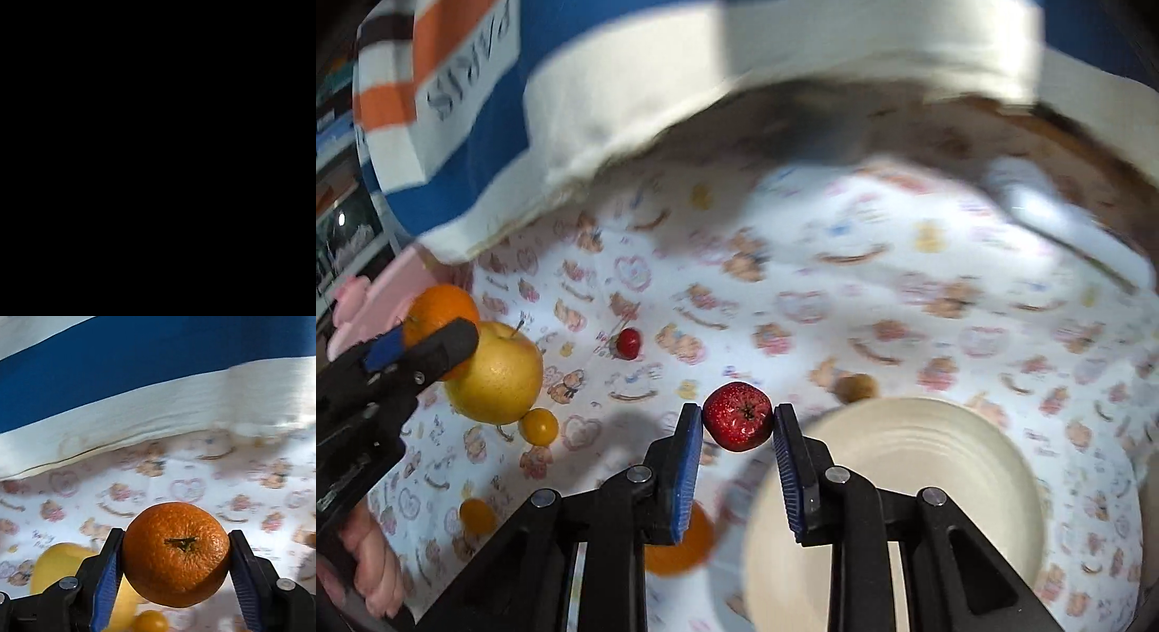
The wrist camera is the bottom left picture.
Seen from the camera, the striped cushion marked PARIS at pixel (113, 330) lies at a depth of 15.8 centimetres.
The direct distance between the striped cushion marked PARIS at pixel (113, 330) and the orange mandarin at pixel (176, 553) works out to 15.2 centimetres.
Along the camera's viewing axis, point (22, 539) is 28.0 centimetres out.
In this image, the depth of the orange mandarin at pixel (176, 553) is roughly 9.5 centimetres.
